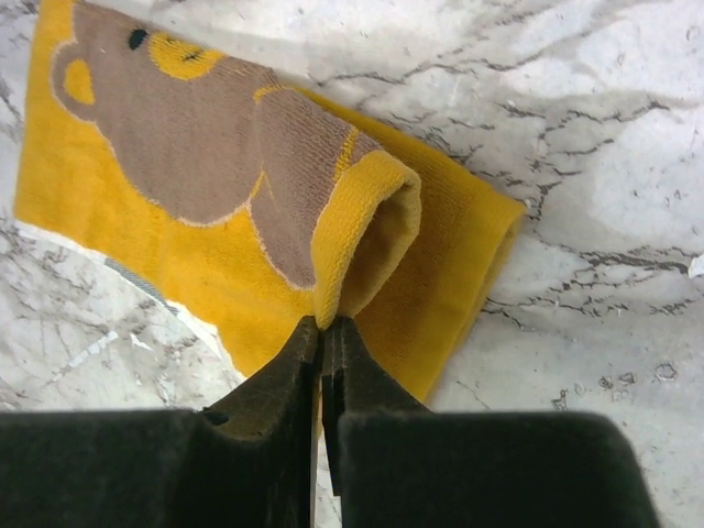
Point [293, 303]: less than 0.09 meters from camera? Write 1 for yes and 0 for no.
0
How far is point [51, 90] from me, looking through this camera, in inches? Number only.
10
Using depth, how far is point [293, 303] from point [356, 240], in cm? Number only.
6
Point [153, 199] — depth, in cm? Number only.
23
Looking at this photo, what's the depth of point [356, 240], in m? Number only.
0.13
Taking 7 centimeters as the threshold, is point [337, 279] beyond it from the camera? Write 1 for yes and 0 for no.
1
